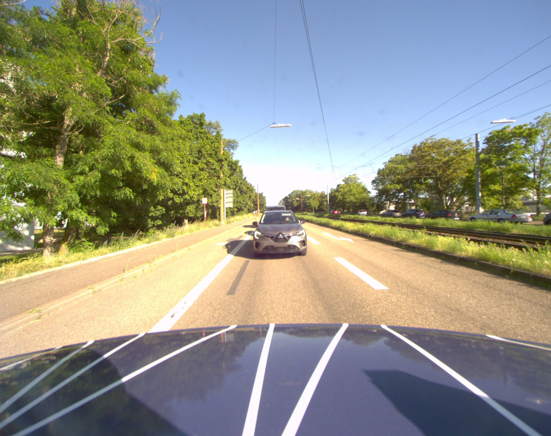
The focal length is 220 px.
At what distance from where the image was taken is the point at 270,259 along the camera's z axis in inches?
302

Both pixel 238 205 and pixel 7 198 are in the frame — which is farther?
pixel 238 205

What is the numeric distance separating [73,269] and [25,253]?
16.6 m

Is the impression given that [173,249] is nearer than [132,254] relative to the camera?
No

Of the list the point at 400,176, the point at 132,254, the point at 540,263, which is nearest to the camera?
the point at 540,263

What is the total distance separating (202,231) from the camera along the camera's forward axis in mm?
19346

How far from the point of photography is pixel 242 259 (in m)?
7.87

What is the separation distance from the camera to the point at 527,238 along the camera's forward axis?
11.0m

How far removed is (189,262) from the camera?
7.52 metres

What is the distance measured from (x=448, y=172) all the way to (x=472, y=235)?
28.5m

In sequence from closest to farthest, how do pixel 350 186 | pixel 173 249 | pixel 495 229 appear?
pixel 173 249, pixel 495 229, pixel 350 186

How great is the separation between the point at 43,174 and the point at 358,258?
1053 centimetres

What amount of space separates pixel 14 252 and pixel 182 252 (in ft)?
64.5

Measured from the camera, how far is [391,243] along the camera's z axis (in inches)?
368

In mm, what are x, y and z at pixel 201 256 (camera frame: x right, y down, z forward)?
(-2915, 1508, 8454)

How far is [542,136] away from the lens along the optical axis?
1044 inches

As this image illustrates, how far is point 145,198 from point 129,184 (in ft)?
5.18

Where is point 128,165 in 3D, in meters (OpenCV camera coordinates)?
(-5.40, -1.93, 7.83)

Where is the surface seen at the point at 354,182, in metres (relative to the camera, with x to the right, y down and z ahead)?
(26.14, -11.89, 71.82)

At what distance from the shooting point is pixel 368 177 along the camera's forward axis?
28715mm

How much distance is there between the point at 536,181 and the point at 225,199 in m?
37.8

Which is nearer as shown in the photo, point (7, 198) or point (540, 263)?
point (540, 263)

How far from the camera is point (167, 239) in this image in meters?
13.4
